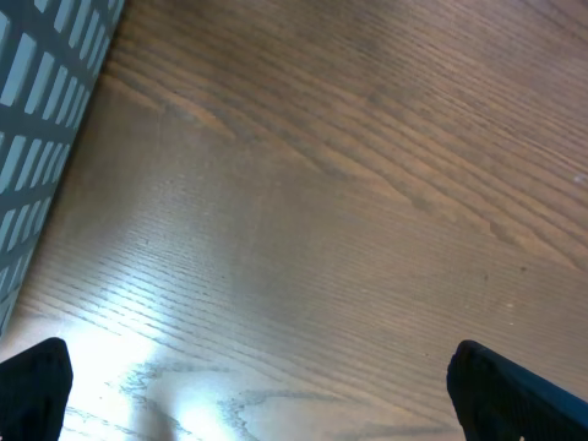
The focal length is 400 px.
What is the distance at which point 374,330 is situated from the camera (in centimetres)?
36.1

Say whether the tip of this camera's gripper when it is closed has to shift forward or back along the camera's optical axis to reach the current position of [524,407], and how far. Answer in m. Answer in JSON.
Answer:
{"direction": "back", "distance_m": 0.022}

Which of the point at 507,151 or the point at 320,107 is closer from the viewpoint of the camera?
the point at 320,107

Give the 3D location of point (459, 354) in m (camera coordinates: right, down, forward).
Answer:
(0.038, 0.031, 0.096)

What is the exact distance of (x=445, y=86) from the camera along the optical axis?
0.35m

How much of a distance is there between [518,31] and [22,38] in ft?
1.26

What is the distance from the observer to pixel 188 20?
0.30 meters

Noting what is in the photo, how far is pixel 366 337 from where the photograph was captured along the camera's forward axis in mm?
360

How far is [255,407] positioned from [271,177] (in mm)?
200

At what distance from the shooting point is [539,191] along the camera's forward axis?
1.257 ft

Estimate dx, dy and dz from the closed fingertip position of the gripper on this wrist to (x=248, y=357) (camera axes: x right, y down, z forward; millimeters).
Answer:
(-30, 83, 244)

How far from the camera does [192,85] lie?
30.6cm

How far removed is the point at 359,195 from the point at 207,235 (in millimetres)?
133

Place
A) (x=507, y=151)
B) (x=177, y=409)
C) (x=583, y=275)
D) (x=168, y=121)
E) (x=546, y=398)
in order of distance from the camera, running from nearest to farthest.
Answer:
(x=546, y=398)
(x=168, y=121)
(x=177, y=409)
(x=507, y=151)
(x=583, y=275)

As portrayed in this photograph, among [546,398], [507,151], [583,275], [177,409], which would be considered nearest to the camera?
[546,398]

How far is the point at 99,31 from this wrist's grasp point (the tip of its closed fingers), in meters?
0.21

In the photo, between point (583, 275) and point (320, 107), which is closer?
point (320, 107)

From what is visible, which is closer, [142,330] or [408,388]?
[142,330]

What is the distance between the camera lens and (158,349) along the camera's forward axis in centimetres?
32.0

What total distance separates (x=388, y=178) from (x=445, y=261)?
0.09 metres

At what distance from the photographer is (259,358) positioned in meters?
0.34

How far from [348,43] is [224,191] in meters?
0.16

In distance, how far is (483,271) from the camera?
1.243 feet

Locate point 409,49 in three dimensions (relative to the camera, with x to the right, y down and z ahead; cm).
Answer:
(9.6, -14.3, 34.2)

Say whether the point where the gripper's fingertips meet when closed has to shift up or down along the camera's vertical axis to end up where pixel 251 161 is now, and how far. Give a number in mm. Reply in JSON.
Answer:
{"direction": "up", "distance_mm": 82}

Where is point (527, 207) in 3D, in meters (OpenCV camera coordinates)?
(0.212, -0.012, 0.382)

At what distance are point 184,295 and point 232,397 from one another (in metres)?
0.10
